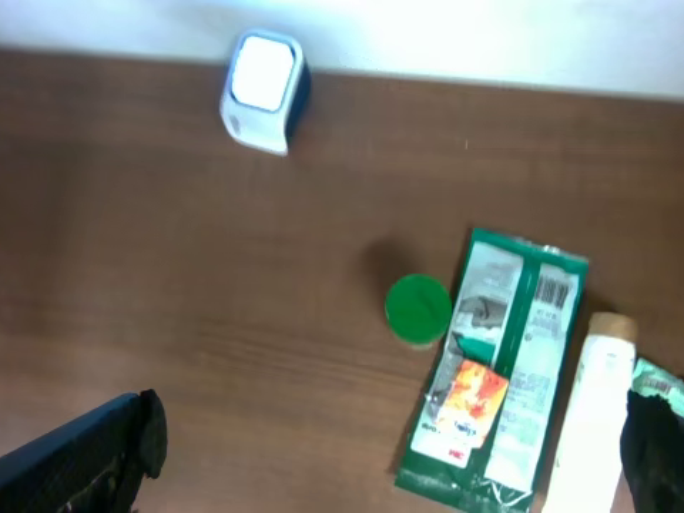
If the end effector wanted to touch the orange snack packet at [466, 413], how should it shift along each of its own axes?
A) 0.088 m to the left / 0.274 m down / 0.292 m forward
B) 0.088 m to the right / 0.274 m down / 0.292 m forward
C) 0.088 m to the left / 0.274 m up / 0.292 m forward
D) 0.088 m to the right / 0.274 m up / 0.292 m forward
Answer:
B
